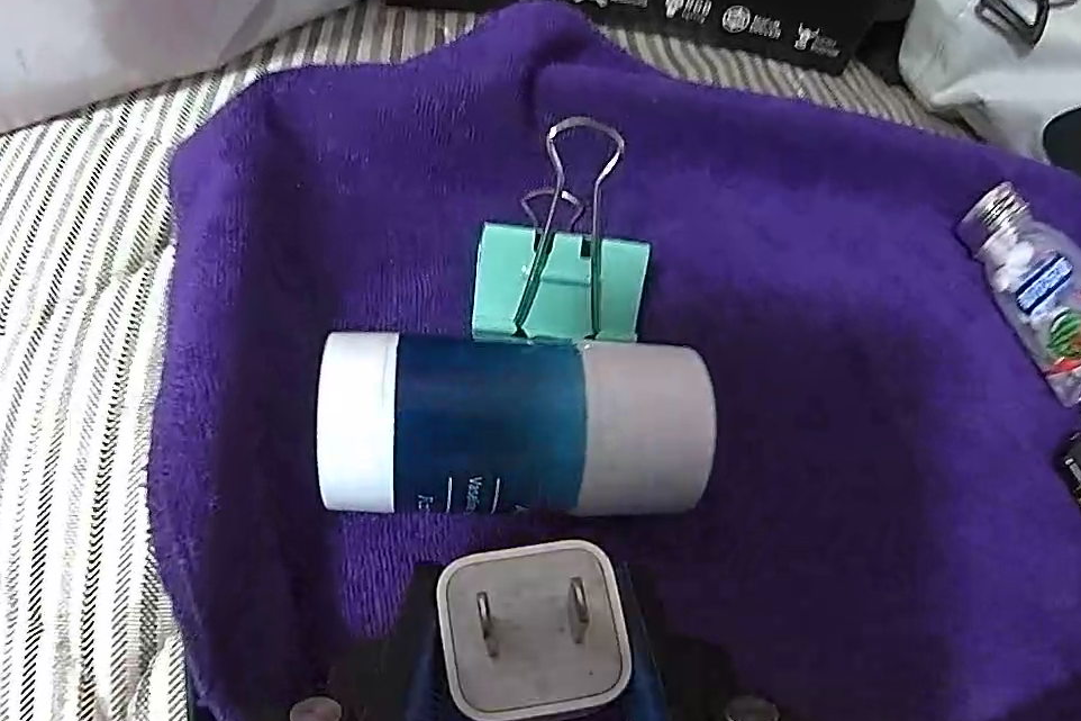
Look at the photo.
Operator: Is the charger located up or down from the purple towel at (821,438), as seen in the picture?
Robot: down
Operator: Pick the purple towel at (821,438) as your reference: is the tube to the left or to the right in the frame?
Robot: left
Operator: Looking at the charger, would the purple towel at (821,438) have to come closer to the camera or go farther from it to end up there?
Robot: closer
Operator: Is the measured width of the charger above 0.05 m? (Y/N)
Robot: N
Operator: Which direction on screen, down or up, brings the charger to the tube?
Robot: up
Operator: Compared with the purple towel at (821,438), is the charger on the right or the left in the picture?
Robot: left
